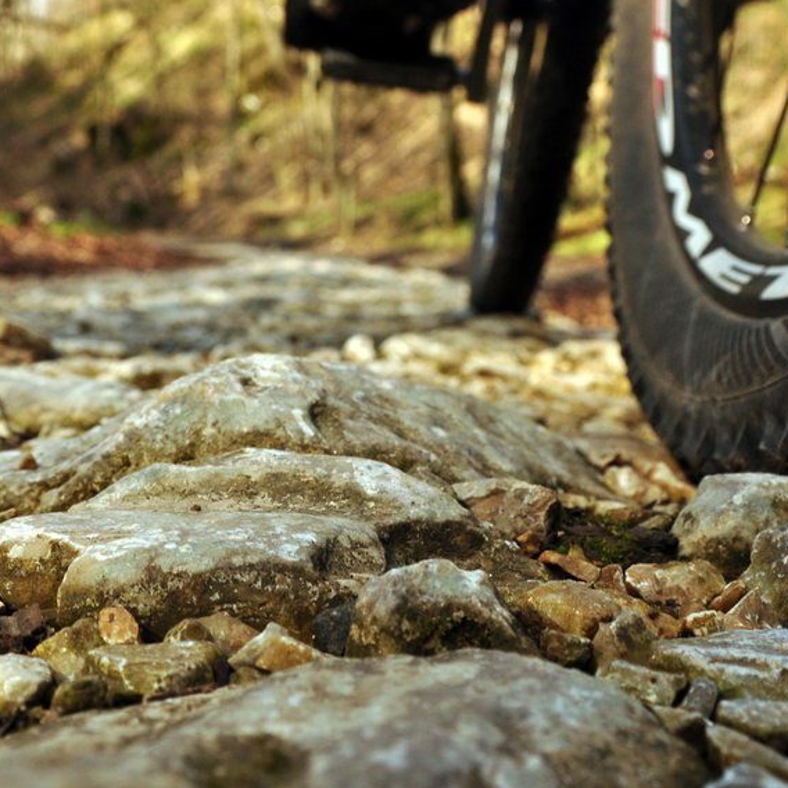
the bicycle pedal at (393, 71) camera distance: 31.6 in.
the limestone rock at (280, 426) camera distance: 18.2 in.
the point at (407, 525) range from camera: 16.2 in.
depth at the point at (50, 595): 15.1 in.
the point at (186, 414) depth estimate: 18.4 in.
